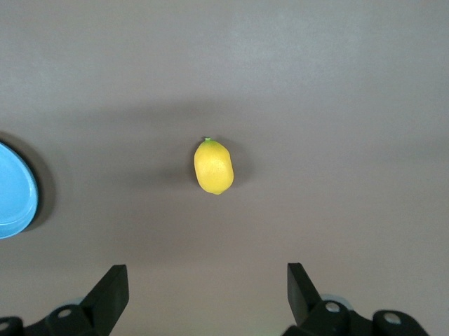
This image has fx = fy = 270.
gap fingertips the lemon near (214, 171) (centimeters) = 25.7
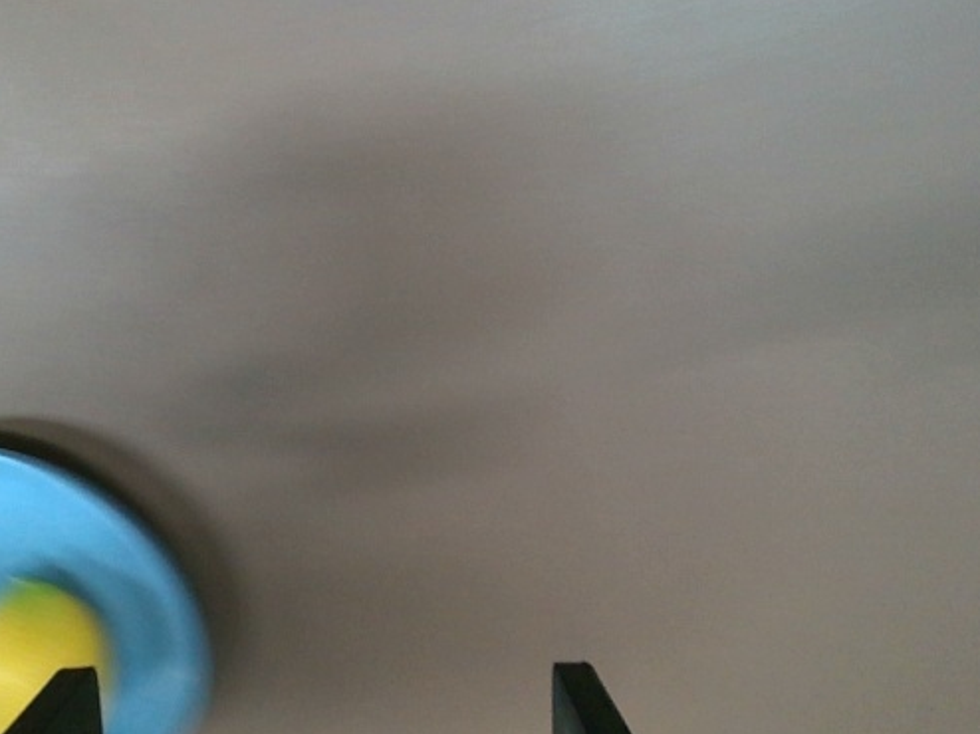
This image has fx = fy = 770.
gap fingertips the lemon near (32, 631) (centimeters) = 23.7
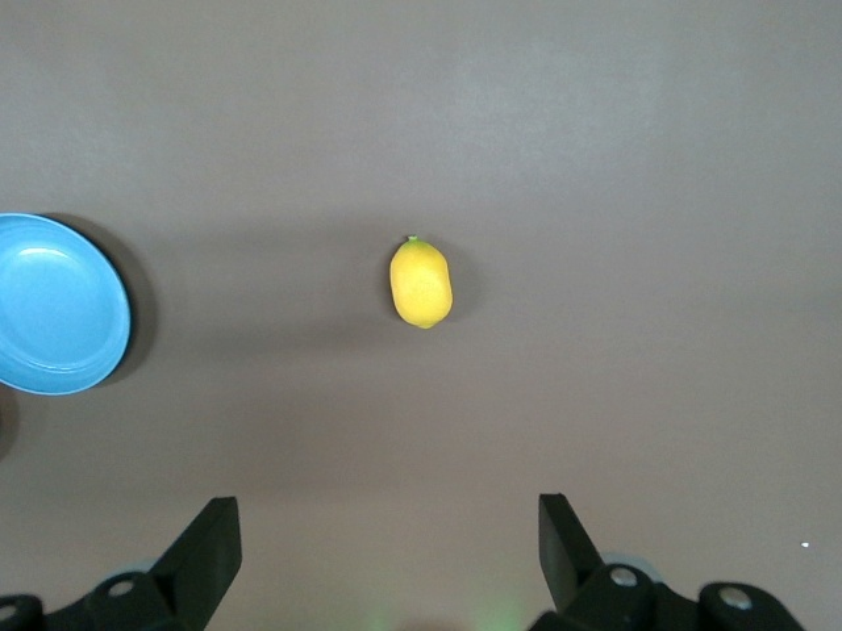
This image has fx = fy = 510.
gap fingertips the lemon near (422, 295) (centimeters) = 33.1
